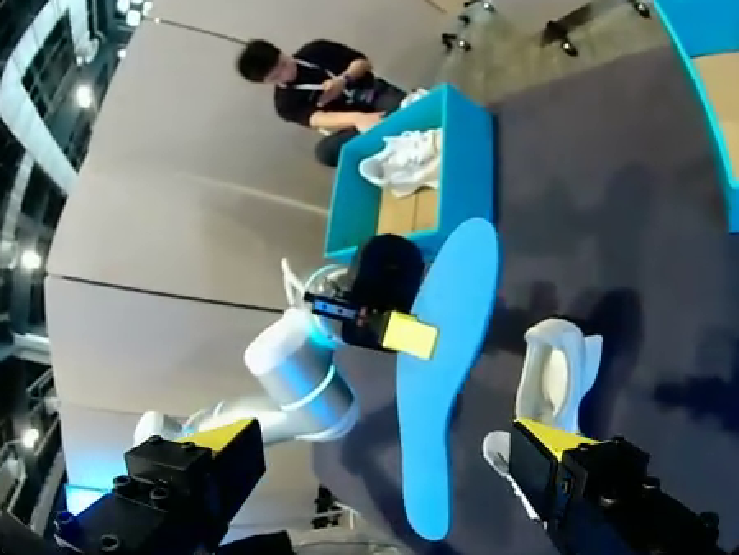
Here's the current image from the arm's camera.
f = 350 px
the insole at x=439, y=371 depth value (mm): 217
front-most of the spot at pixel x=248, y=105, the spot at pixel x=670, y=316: spot at pixel x=670, y=316
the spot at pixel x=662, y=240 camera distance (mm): 338
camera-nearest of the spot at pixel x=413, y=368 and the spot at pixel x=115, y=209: spot at pixel x=413, y=368
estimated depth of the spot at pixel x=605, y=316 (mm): 398
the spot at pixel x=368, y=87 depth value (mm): 1493
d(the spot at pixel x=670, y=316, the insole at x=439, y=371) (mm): 352
